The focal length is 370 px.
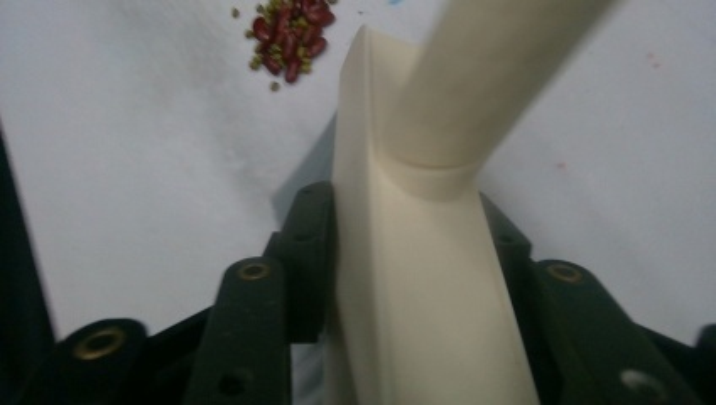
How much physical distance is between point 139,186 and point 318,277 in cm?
14.8

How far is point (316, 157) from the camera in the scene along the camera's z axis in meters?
0.18

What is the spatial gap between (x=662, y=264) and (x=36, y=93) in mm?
327

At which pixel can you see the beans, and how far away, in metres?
[287,39], 0.203 metres

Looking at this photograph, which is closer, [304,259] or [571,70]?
[304,259]

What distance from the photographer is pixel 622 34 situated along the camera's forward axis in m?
0.20

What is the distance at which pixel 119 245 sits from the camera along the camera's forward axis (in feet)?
0.56

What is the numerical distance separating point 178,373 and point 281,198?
0.12 meters

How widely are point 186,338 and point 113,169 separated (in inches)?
6.18

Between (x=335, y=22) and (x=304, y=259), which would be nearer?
(x=304, y=259)

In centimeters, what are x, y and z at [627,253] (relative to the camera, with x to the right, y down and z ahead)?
(11.7, 2.3, 15.8)

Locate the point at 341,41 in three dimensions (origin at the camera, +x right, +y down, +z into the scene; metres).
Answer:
(-0.009, -0.090, 0.204)

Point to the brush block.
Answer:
(372, 127)

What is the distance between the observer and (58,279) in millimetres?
168

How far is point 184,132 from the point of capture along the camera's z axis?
190mm

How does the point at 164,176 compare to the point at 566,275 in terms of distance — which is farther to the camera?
the point at 164,176

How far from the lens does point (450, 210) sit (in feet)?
0.28

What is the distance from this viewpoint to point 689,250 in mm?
157

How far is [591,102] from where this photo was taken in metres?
0.18
